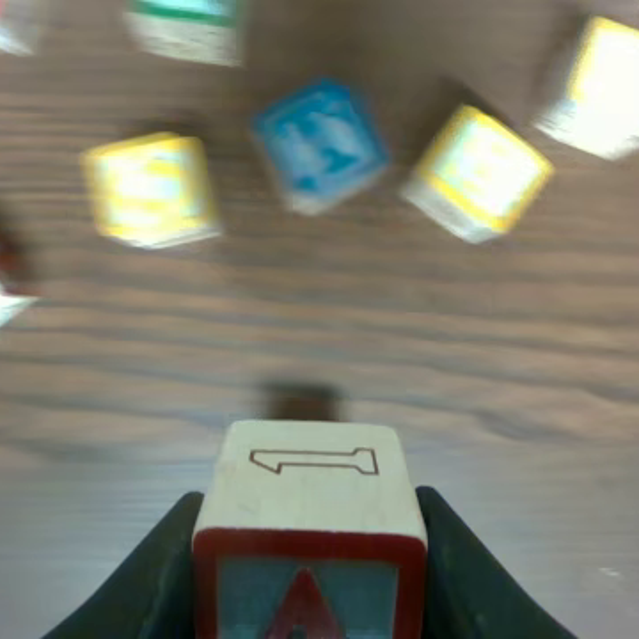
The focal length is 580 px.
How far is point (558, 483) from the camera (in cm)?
22.1
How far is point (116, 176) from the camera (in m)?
0.186
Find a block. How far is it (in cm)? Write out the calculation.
Pixel: (311, 533)
Edge pixels: (196, 529), (425, 529)
Size in pixels = 425 − 196 = 229 px
Actual size ≈ 3.0 cm
Distance = focal length × actual size ÷ size in pixels = 580 × 3.0 ÷ 229 = 7.6 cm
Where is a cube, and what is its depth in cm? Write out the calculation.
Pixel: (315, 132)
Edge pixels: (295, 94), (346, 197)
Size in pixels = √((346 − 295)² + (197 − 94)²) = 115 px
Actual size ≈ 3.7 cm
Distance = focal length × actual size ÷ size in pixels = 580 × 3.7 ÷ 115 = 18.7 cm
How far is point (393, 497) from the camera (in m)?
0.080
